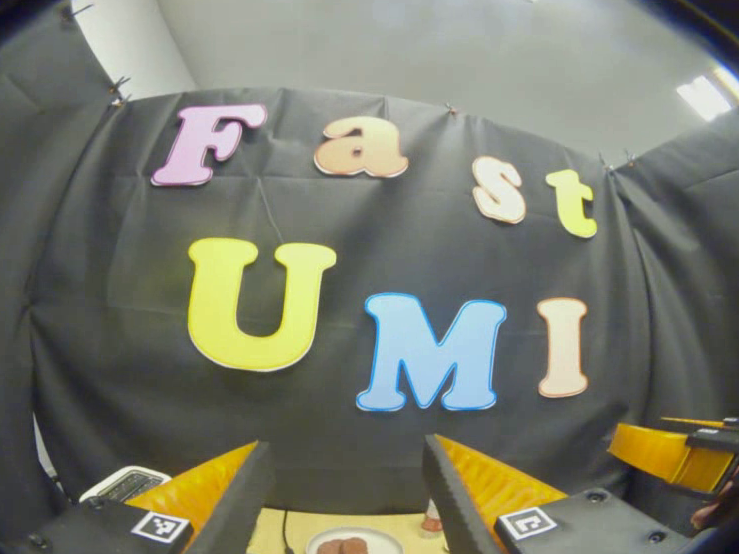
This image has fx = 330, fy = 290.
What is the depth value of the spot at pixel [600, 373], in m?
0.742m
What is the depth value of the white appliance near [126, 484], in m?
0.357m
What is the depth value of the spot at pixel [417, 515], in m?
0.611m
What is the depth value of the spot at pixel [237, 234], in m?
0.736m
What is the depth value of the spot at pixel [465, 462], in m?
0.104m
